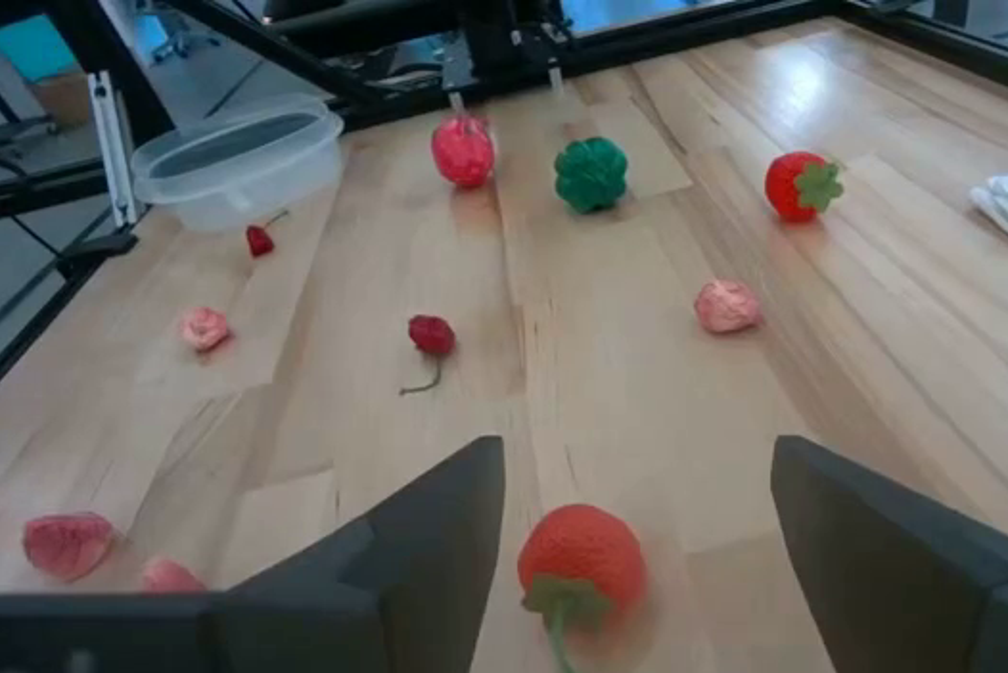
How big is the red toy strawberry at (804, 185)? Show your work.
Physical size ≈ 3.8 cm
Endpoints: (783, 156), (822, 210)
Apparent size = √((822 - 783)² + (210 - 156)²) = 67 px
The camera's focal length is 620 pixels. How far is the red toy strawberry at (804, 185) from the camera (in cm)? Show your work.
Distance = focal length × physical size / apparent size = 620 × 3.8 / 67 = 35.2 cm
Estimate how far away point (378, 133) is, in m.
0.635
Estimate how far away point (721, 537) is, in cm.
21.8
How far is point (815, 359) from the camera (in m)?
0.275
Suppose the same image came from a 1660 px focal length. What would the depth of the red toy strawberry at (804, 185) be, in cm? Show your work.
Distance = focal length × physical size / apparent size = 1660 × 3.8 / 67 = 94.1 cm
